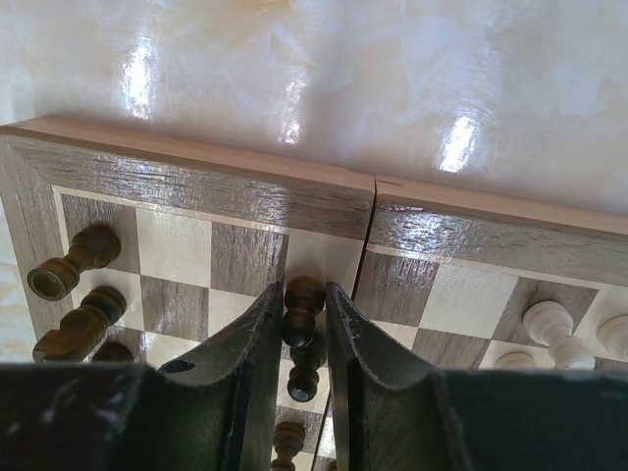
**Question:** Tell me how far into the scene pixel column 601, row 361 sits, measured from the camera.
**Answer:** Close to 156 mm.

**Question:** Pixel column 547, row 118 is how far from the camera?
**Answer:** The depth is 140 mm.

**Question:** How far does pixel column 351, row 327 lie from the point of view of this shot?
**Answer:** It's roughly 98 mm from the lens.

